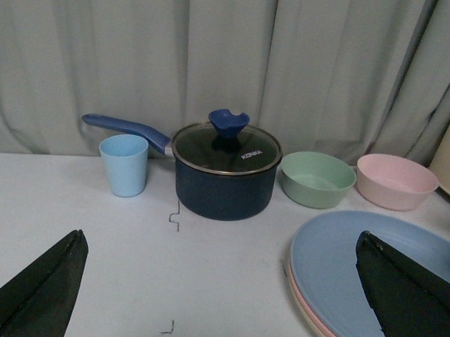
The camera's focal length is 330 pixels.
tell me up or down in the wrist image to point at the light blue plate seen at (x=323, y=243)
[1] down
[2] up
[1]

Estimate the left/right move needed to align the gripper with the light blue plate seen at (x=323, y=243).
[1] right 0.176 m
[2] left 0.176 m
[1]

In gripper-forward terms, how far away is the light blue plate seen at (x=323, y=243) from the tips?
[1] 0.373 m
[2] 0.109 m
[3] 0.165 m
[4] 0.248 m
[4]

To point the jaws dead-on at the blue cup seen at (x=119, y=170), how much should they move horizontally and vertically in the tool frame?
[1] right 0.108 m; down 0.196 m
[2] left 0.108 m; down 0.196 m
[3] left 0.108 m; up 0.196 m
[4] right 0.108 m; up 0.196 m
[2]

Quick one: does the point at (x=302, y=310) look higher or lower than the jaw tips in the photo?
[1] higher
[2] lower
[2]

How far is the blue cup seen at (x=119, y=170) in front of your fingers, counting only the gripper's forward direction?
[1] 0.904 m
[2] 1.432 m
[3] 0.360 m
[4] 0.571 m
[3]

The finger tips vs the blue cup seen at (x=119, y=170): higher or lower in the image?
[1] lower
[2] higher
[1]

